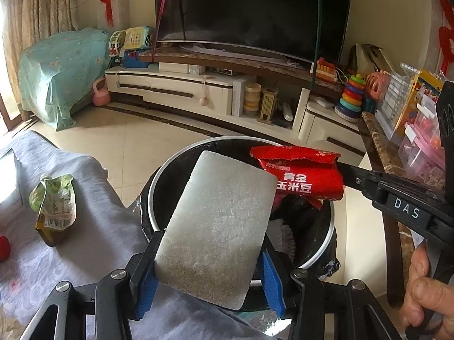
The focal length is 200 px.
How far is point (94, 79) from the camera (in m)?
1.29
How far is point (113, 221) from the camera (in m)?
0.21
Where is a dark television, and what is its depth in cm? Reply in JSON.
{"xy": [255, 12], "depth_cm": 75.6}
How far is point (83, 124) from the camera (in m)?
1.29
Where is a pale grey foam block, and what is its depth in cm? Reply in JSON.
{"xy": [207, 253], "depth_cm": 9.6}
